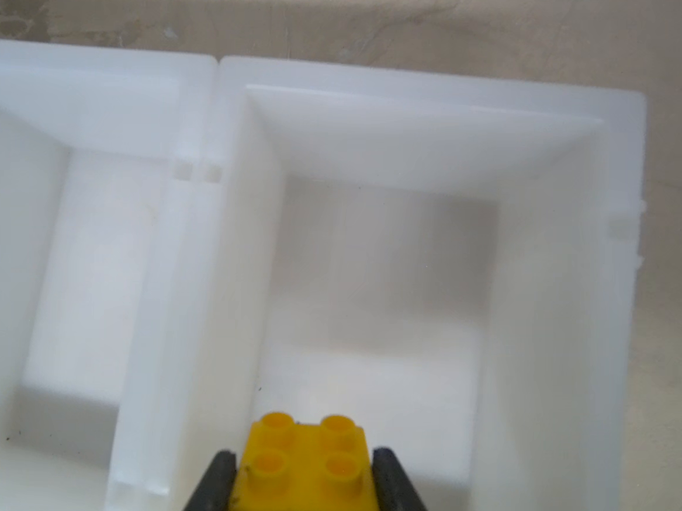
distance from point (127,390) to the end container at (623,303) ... 14 cm
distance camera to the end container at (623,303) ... 11 cm
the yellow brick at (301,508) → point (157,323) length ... 7 cm
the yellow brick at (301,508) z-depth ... 7 cm
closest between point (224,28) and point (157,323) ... point (157,323)
